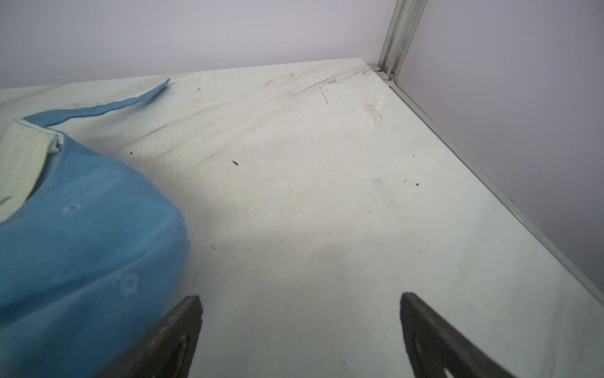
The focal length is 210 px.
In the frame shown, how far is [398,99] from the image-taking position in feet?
0.961

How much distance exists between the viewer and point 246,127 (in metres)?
0.238

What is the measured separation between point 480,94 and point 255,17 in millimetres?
311

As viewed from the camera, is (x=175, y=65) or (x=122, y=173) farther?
(x=175, y=65)

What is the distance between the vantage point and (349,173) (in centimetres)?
20.9

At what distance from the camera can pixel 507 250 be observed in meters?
0.172

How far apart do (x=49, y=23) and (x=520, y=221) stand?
1.711ft

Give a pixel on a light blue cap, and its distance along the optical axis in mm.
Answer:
[82,229], 108 mm

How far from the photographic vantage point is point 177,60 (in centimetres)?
29.9

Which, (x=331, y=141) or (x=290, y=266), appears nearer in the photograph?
(x=290, y=266)

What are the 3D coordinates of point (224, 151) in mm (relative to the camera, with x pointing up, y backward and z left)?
(31, -214, 75)

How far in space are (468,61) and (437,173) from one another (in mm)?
170

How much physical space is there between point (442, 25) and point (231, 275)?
397mm

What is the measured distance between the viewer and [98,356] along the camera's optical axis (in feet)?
0.259

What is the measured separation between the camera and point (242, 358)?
0.396 feet

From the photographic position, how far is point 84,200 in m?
0.118

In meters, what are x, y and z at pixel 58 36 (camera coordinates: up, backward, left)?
(0.160, -0.245, 0.280)

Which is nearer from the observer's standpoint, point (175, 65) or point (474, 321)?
point (474, 321)
